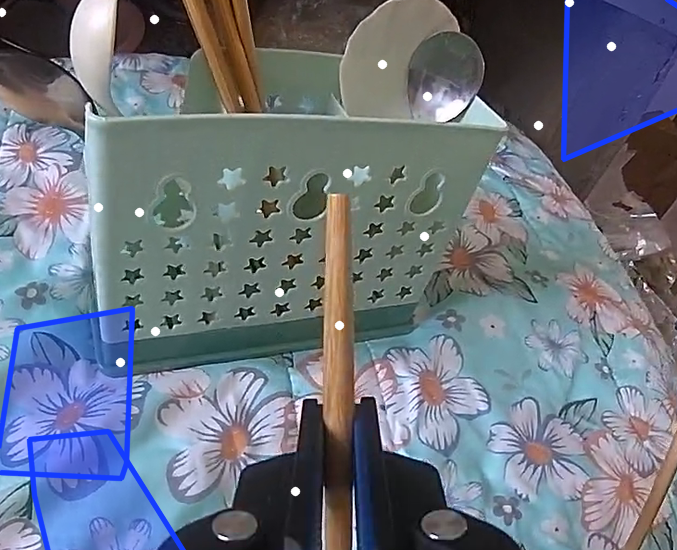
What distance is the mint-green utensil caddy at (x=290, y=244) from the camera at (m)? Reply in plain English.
It's 0.253 meters away.

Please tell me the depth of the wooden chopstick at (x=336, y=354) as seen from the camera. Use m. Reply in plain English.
I'd estimate 0.124 meters.

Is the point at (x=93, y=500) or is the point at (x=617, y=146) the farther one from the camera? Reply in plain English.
The point at (x=617, y=146) is further away.

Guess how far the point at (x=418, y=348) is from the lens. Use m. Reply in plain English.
It's roughly 0.322 meters from the lens.

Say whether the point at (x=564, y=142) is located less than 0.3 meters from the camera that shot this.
No

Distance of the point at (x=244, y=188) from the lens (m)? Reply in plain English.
About 0.219 meters.

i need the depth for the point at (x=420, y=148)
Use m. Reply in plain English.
That's 0.238 meters.

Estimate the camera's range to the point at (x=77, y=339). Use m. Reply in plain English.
0.265 meters or so.

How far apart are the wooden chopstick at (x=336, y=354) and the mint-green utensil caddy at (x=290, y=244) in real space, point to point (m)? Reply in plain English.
About 0.134 meters apart.

